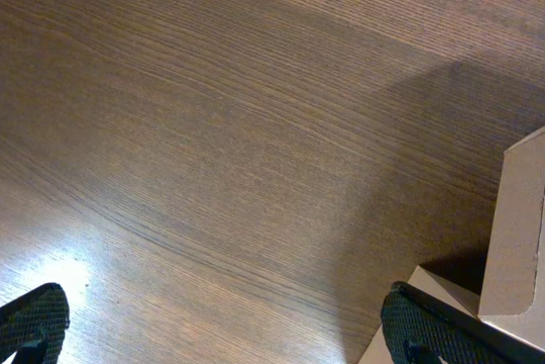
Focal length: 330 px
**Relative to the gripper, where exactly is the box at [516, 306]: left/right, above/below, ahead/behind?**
right by 6.5 in, down by 2.9 in, forward by 2.6 in

